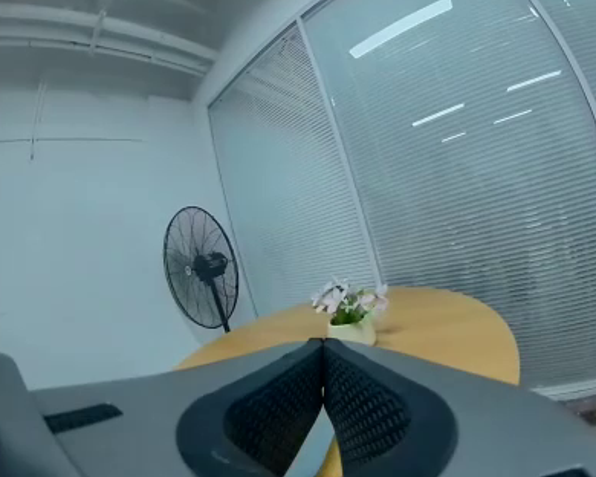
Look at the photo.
Estimate how far from the lens point (200, 323) is. Measure in feet. No need to be exact.
5 ft.
When you look at this photo, can you tell me which of the two, the round table @ (443, 321) or point (222, 236), is positioned farther away from the camera that took it?
Point (222, 236).
How far away does point (217, 225) sit from the point where this was shot in feet? No need to be exact.
5 ft.
Would you say point (217, 171) sits under 2.9 ft away from the camera? (Y/N)
N.
